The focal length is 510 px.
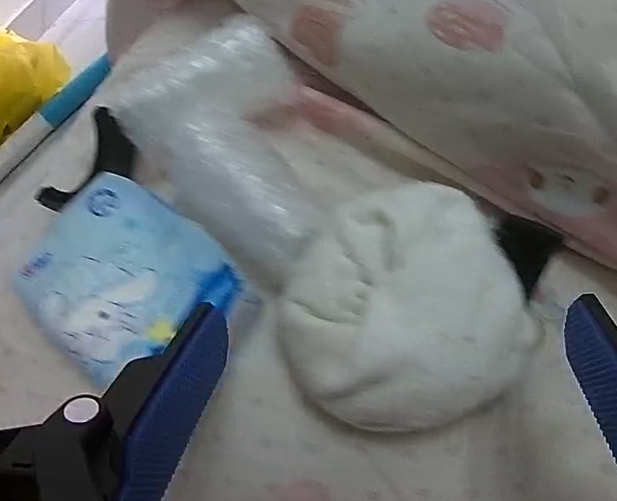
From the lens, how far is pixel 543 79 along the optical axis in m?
0.13

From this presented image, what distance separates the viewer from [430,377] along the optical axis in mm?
116

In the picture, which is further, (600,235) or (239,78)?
(239,78)

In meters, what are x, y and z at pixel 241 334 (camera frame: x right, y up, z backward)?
(-0.021, -0.026, -0.158)

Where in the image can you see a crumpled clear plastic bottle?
(222, 136)

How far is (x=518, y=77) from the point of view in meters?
0.14

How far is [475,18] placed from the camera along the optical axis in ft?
0.47

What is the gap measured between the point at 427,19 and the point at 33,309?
0.16 m

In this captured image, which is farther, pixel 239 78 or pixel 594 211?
pixel 239 78

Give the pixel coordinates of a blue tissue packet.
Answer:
[122, 274]

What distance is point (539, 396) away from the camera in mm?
139

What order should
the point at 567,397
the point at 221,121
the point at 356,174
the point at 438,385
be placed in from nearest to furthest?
the point at 438,385
the point at 567,397
the point at 221,121
the point at 356,174

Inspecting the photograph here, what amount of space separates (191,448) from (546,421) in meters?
0.10

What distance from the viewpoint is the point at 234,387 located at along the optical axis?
0.489 ft

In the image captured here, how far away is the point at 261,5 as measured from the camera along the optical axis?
0.20 m

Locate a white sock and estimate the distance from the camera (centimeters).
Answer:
[414, 319], 12.0 centimeters

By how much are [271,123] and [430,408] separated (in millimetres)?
128

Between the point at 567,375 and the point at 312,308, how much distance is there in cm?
8.2

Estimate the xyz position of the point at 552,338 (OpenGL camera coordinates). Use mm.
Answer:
(76, -30, -149)

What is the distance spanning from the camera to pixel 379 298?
4.97 inches
